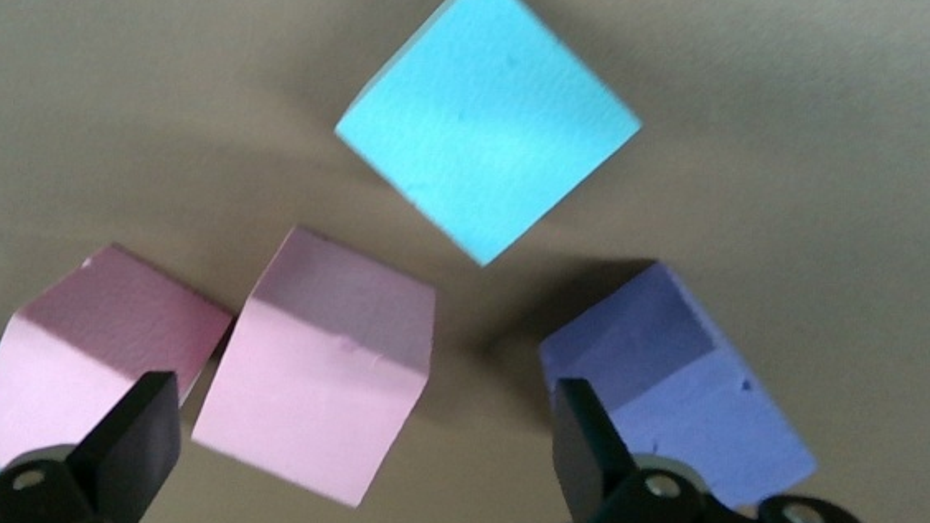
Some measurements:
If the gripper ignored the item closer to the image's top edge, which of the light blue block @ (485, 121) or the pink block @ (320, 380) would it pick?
the pink block

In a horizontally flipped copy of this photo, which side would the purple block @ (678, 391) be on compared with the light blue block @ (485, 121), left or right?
left

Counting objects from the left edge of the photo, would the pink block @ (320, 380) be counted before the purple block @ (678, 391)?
yes

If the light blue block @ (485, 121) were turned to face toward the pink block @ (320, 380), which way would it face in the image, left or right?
left

